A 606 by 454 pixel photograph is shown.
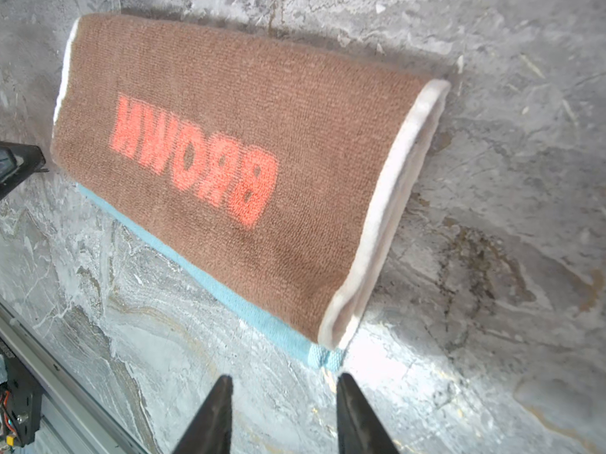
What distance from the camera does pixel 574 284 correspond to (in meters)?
0.109

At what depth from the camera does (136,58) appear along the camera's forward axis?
17.8 centimetres

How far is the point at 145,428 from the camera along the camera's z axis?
0.743 feet

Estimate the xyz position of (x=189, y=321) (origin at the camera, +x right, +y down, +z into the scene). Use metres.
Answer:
(-0.080, 0.061, 0.199)

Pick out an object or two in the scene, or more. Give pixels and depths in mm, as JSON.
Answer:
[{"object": "folded salmon-brown towel", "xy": [230, 162], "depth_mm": 150}, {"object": "folded blue towel", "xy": [322, 358], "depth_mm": 145}]

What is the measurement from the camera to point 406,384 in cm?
13.6

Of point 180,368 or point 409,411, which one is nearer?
point 409,411

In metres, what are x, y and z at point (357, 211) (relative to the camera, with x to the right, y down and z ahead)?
(0.021, -0.006, 0.119)

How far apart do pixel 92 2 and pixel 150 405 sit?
322 millimetres

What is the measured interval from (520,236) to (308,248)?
82 millimetres

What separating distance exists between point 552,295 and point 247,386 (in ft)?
0.514

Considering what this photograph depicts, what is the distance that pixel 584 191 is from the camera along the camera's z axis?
107 millimetres

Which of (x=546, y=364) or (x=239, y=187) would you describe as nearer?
(x=546, y=364)

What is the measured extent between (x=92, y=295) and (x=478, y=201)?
303mm

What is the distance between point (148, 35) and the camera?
0.172 metres

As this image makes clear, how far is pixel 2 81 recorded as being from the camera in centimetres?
34.0

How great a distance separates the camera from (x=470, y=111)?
0.397 feet

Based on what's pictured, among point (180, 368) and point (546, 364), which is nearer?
point (546, 364)
